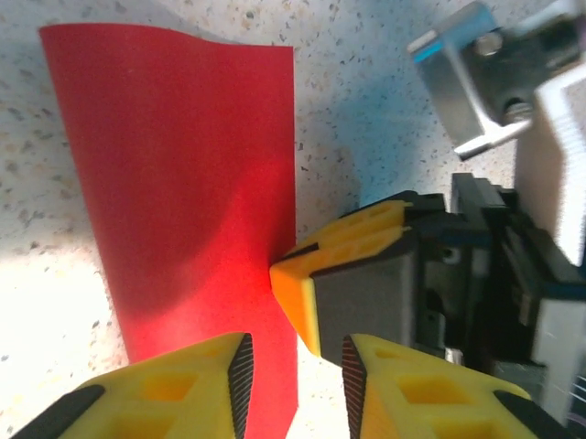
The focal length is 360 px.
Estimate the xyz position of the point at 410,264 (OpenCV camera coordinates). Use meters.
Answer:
(0.037, 0.014, 0.110)

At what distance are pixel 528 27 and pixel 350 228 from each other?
0.298 feet

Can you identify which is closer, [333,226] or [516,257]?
[516,257]

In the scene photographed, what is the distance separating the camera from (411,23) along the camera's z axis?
6.66 inches

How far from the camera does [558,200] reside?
97 millimetres

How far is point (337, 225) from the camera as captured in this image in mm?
166

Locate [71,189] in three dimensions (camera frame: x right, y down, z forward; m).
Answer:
(-0.068, -0.009, 0.109)

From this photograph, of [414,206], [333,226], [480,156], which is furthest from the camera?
[480,156]

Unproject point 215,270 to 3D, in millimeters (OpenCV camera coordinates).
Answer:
(-30, 20, 138)

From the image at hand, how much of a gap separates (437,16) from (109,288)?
0.19 m

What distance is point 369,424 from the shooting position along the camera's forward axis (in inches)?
2.56

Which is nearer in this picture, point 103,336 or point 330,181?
point 103,336

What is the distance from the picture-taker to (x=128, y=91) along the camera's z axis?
9.9 centimetres

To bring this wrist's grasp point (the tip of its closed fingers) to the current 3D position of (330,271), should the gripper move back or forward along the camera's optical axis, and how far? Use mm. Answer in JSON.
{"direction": "forward", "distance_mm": 30}

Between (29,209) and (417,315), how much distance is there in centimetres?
12.5

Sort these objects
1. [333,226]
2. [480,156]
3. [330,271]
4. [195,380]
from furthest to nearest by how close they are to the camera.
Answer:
[480,156]
[333,226]
[330,271]
[195,380]

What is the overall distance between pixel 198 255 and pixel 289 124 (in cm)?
6.4

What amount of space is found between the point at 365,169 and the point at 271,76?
0.234 feet

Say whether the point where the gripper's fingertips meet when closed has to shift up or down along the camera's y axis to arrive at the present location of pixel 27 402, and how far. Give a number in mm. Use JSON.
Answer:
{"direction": "down", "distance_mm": 28}

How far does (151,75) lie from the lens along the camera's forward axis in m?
0.10

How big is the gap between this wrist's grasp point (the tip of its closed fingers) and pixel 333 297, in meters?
0.04

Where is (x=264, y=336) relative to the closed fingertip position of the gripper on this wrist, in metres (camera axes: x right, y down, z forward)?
(-0.015, 0.020, 0.073)

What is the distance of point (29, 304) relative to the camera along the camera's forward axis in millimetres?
111

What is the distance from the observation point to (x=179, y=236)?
0.12 m

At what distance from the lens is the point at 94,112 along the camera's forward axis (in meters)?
0.10

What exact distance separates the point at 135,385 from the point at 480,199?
124 millimetres

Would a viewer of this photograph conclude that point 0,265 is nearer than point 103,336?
Yes
